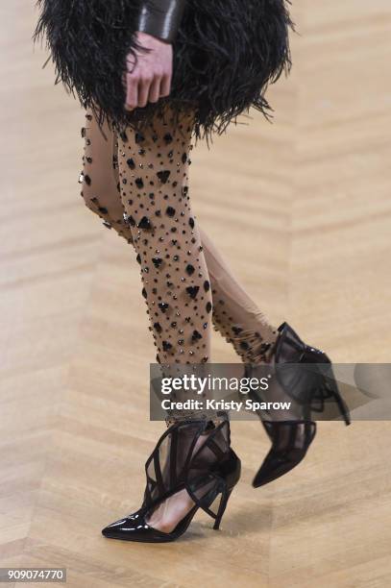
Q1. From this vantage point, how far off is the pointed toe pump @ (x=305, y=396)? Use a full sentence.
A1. From the viewpoint of this photo, the pointed toe pump @ (x=305, y=396) is 247.9 cm away.

